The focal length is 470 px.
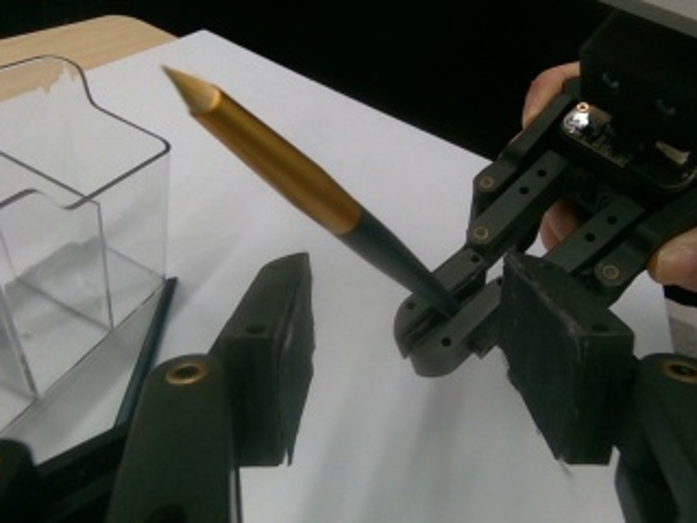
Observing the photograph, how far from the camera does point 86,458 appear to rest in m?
0.06

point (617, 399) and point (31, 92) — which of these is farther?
point (31, 92)

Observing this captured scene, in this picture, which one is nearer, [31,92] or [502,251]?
[502,251]

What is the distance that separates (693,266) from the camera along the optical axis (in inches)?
5.84

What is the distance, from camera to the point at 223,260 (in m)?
0.28

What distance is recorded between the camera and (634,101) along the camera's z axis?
141 mm

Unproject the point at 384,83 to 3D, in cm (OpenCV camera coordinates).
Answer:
(6.4, -31.7, 84.0)

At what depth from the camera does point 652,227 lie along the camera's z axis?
14.6cm

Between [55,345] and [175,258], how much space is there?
0.301 feet

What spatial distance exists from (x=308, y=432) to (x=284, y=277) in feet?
0.49

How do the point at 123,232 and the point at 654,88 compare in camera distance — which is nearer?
the point at 654,88

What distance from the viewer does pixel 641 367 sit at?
0.07 metres

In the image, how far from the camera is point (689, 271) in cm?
14.9

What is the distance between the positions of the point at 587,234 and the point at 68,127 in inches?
8.63

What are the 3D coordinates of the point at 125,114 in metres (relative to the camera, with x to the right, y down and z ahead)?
(-0.168, -0.111, 0.359)

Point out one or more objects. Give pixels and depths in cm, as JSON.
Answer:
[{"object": "pen", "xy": [282, 164], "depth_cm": 6.4}]

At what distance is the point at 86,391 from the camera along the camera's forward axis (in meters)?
0.21

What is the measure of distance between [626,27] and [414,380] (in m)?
0.18
